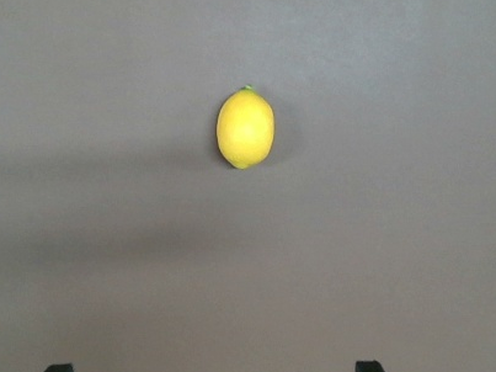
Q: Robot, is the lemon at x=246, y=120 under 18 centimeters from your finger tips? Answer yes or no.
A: No.
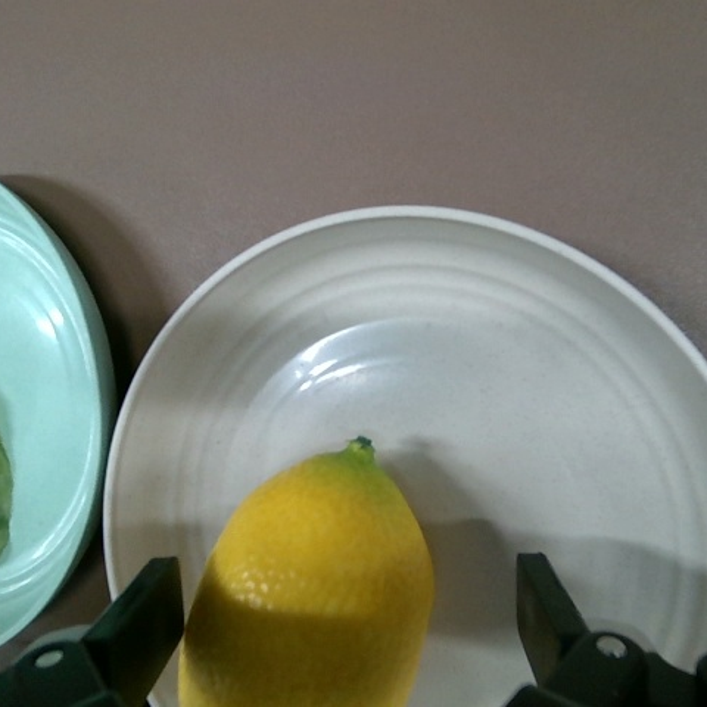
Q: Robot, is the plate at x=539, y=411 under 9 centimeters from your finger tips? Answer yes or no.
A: Yes.
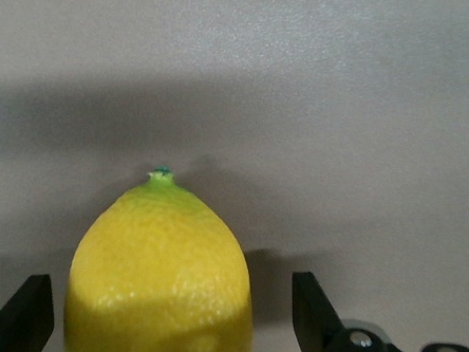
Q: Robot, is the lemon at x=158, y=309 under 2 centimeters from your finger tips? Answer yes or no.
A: No.
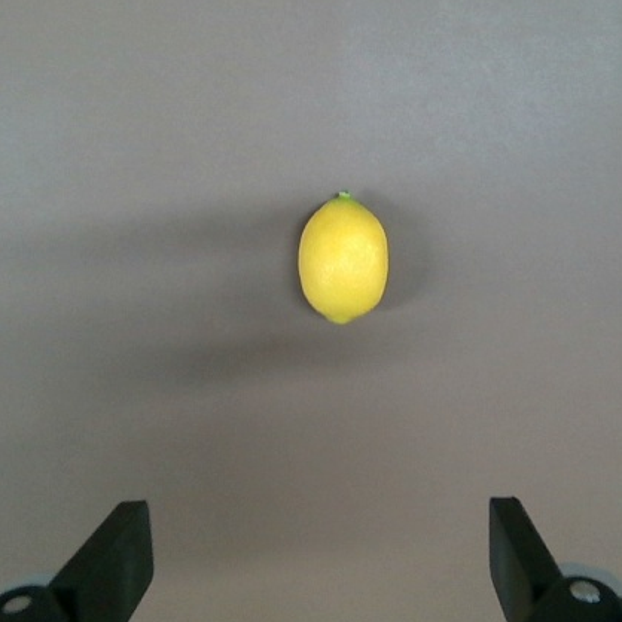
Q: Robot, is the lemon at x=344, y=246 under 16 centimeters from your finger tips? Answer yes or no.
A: No.
